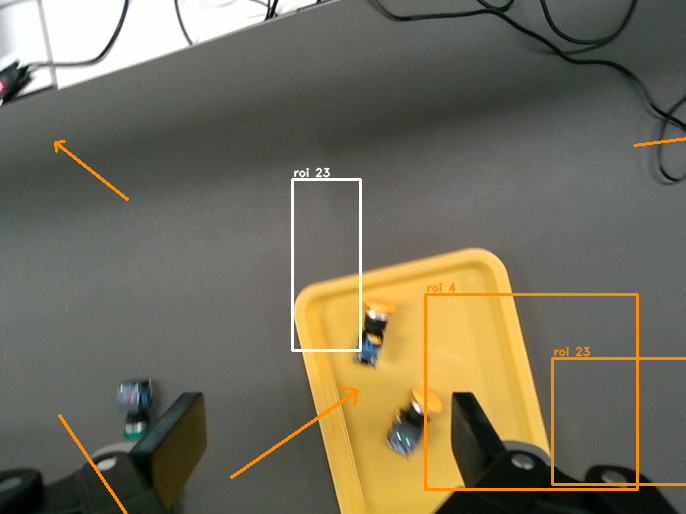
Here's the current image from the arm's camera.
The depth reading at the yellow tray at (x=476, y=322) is 51.5 cm.
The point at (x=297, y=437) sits 57.4 cm from the camera.
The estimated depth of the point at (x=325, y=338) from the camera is 55.8 cm.
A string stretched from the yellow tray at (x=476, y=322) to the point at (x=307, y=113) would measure 34.6 cm.
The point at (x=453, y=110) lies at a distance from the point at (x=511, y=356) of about 30.4 cm.
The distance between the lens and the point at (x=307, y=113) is 56.0 cm.
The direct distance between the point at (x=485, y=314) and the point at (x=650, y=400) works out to 20.9 cm.
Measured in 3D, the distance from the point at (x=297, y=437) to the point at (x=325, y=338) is 14.6 cm.
